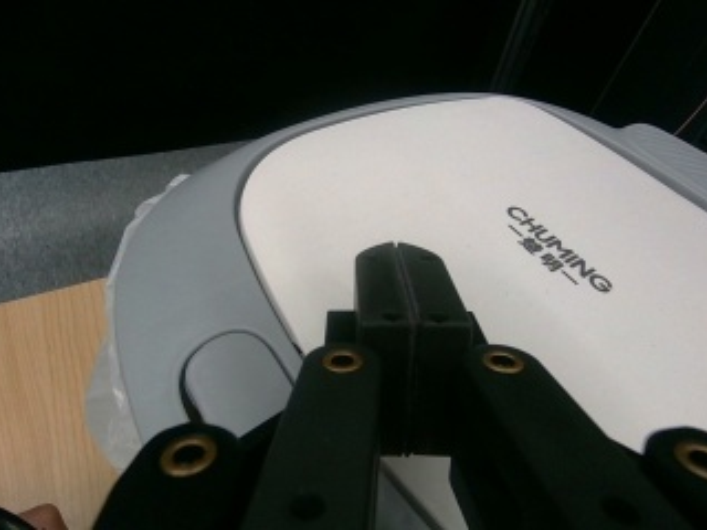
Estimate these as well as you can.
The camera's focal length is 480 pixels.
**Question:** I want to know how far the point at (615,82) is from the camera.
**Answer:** 110.4 centimetres

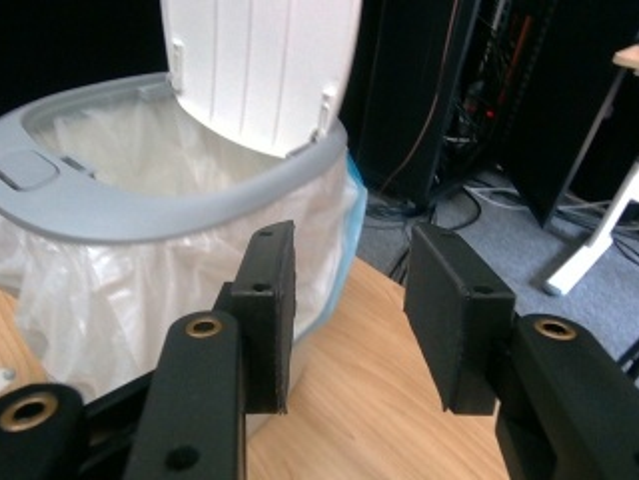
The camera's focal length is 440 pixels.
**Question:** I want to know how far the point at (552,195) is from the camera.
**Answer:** 155.8 centimetres

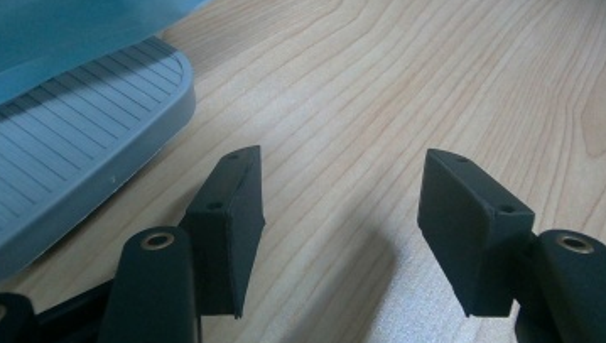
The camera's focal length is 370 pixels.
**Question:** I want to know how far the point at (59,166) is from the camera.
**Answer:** 7.4 centimetres

